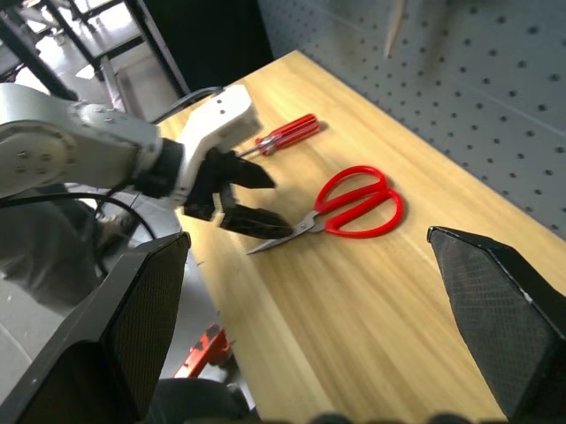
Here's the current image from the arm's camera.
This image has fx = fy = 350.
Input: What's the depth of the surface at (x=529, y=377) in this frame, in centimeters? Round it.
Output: Roughly 6 cm.
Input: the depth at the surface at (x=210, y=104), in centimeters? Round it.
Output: Looks like 29 cm.
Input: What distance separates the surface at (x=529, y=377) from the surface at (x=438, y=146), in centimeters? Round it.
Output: The distance is about 35 cm.
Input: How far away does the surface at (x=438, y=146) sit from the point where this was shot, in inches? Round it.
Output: About 15 in.
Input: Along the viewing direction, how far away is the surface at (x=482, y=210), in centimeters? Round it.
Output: Around 32 cm.
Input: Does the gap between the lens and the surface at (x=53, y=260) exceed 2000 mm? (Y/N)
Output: N.
